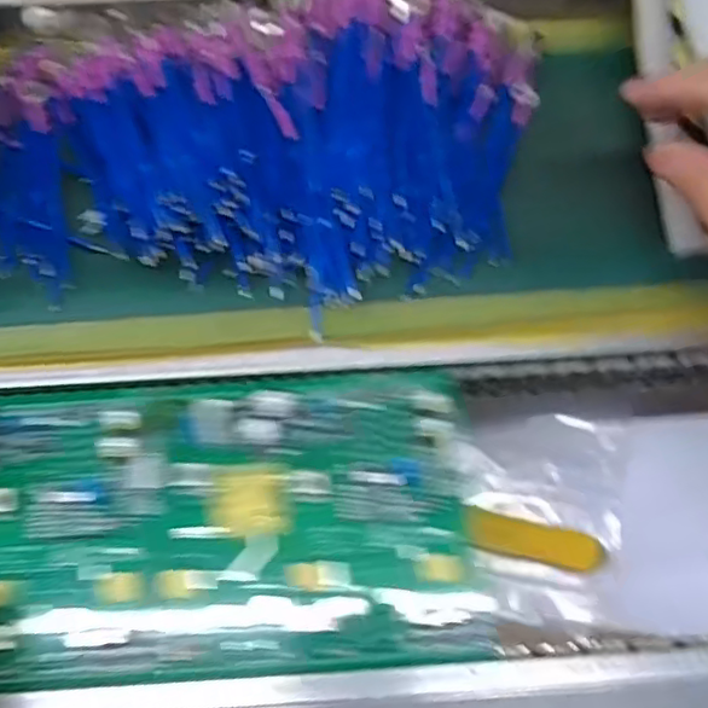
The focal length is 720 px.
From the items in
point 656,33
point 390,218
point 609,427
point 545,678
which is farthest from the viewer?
point 609,427

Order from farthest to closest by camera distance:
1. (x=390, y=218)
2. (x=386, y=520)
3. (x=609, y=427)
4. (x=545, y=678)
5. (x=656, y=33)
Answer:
(x=609, y=427), (x=656, y=33), (x=390, y=218), (x=386, y=520), (x=545, y=678)

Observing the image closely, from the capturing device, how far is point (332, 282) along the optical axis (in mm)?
314

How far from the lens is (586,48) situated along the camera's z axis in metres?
0.397

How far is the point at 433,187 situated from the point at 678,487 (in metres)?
0.220

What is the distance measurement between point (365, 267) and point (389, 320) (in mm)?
25

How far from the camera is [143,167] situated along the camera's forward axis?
313 millimetres

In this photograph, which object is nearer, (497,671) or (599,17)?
(497,671)

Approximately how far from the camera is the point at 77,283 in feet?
1.049

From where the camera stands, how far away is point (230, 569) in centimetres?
28.8

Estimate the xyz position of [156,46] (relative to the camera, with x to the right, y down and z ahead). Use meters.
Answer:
(-0.099, -0.152, 0.358)

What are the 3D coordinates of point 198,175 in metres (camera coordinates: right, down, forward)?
(-0.069, -0.078, 0.316)

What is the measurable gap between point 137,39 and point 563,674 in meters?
0.346

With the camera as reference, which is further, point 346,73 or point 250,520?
point 346,73

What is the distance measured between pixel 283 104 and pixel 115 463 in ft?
0.594

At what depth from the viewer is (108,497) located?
294mm

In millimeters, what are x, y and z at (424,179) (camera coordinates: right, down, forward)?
(32, -80, 341)

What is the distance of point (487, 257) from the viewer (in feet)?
1.112

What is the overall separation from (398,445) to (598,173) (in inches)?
7.15

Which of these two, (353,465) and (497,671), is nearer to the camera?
(497,671)

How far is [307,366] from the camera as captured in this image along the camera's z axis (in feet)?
1.039

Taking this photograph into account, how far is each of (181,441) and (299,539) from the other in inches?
2.57

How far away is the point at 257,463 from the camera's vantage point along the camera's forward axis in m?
0.304
